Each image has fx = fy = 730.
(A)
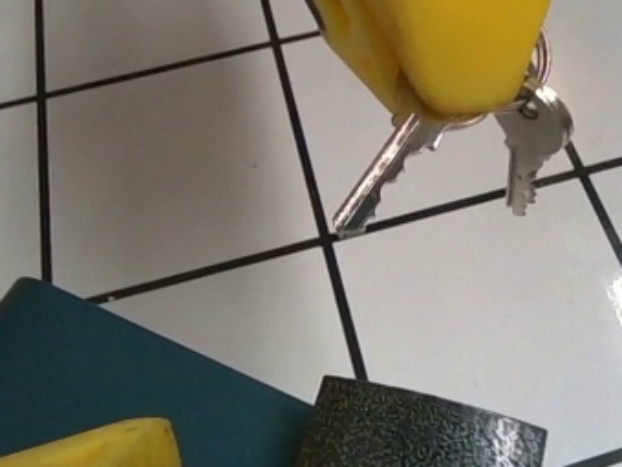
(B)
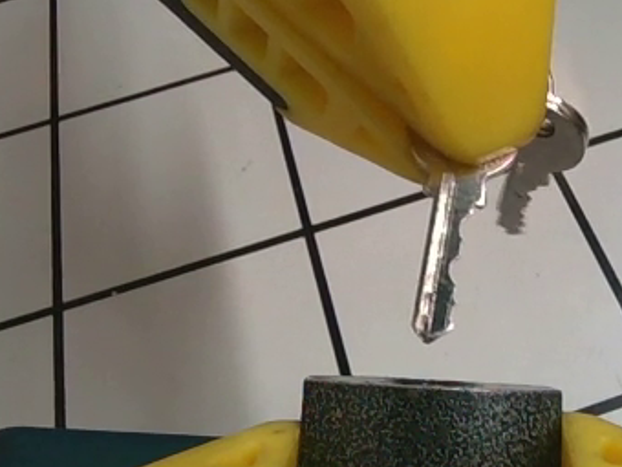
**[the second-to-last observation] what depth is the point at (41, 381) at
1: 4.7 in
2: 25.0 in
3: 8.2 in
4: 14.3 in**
1

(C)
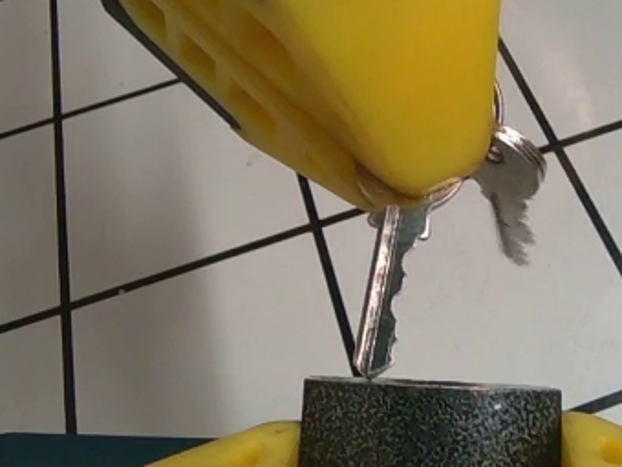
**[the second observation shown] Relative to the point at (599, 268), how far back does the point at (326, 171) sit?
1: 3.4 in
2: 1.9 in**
2

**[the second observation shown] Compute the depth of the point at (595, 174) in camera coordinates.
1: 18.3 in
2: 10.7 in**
2

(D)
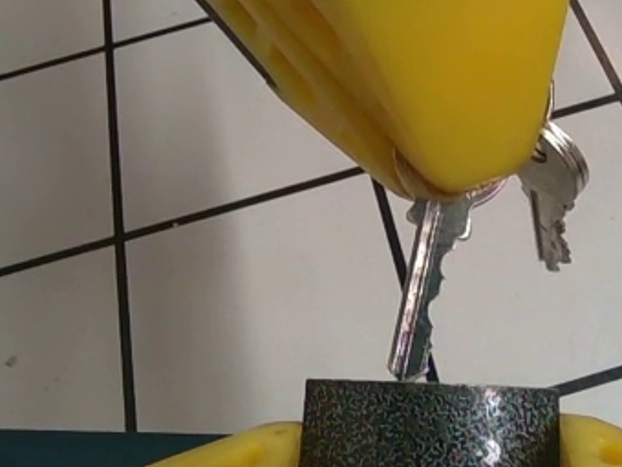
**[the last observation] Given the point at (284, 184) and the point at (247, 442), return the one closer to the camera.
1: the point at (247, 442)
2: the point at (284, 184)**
1

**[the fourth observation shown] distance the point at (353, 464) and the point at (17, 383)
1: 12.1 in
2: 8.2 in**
2

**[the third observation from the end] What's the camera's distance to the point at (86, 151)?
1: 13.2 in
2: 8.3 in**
1

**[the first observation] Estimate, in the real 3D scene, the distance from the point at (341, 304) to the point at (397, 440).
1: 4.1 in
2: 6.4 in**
2

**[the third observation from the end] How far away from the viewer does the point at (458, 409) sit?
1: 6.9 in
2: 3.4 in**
2

